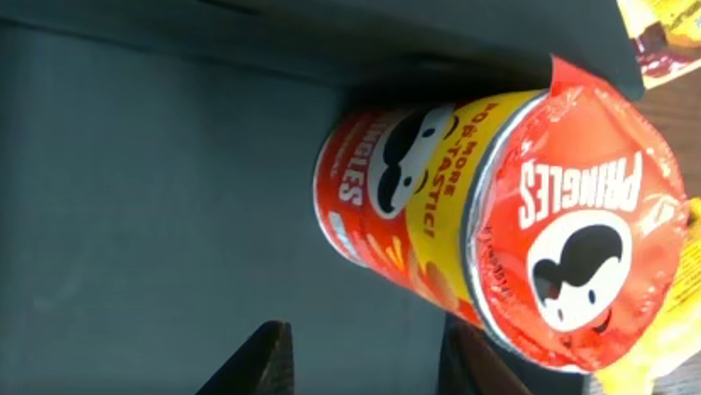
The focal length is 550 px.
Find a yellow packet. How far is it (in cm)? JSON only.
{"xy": [684, 22], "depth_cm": 26.6}
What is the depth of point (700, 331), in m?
0.256
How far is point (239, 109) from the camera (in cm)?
19.5
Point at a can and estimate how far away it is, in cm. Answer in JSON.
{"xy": [503, 197], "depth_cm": 12.2}
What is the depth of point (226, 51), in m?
0.170
